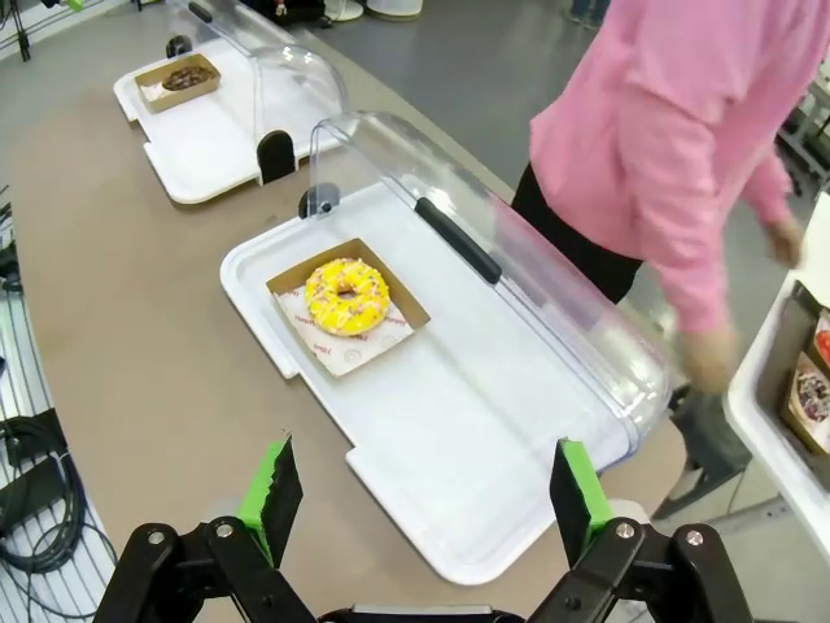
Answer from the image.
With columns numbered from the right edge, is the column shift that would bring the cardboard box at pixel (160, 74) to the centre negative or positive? negative
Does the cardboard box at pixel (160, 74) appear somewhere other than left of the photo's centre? no
